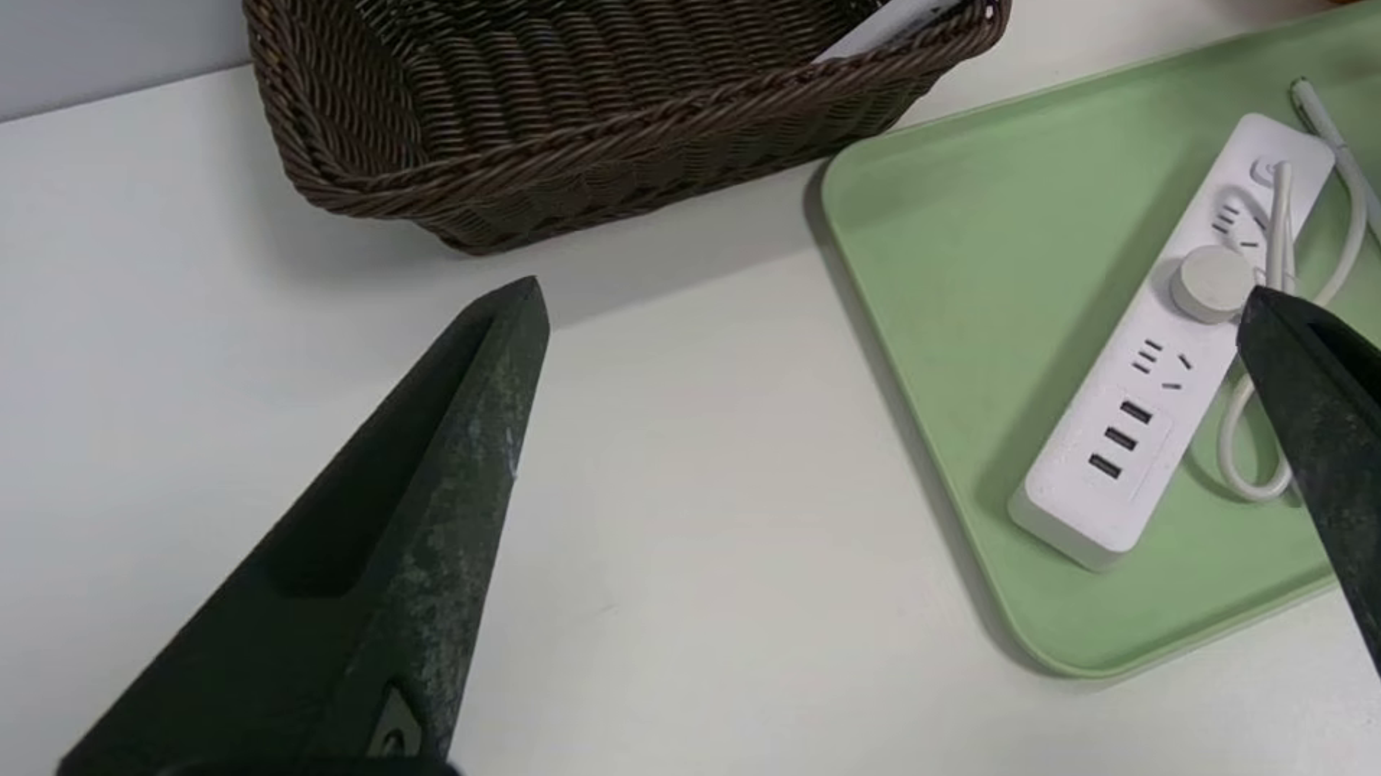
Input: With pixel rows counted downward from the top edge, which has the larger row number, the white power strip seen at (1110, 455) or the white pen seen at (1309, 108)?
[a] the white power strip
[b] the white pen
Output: a
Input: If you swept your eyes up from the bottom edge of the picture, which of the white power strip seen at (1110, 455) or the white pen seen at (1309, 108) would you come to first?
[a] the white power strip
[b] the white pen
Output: a
